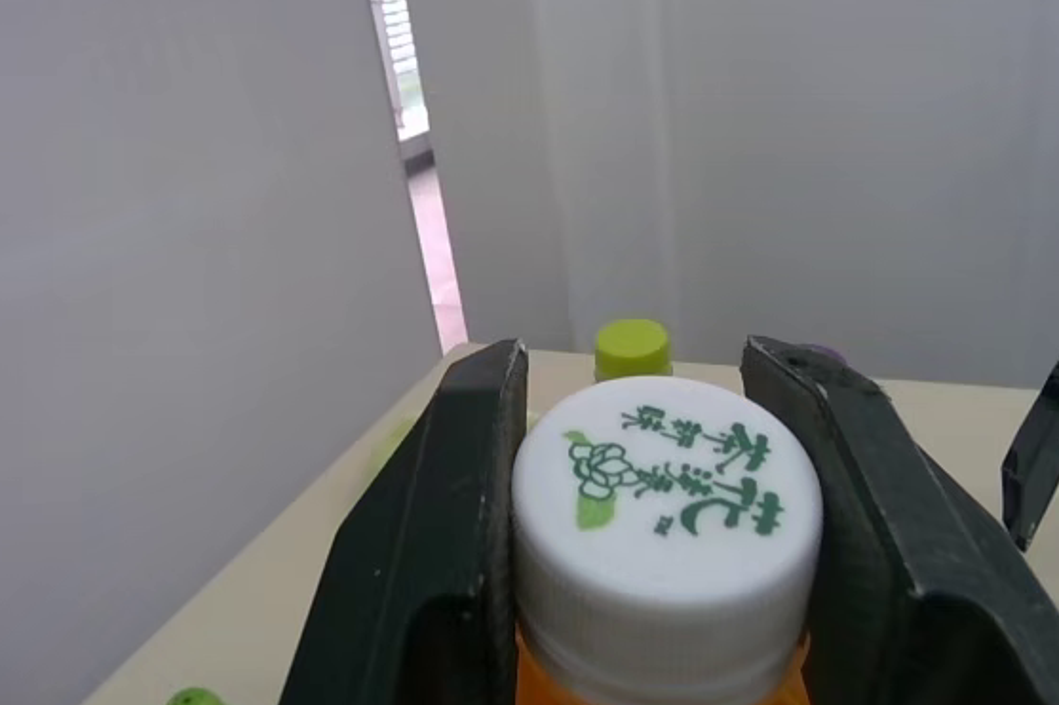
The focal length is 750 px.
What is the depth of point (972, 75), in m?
0.85
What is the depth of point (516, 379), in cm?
8.6
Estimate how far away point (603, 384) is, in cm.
8.3
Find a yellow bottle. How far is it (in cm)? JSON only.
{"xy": [668, 498], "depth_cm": 7.1}
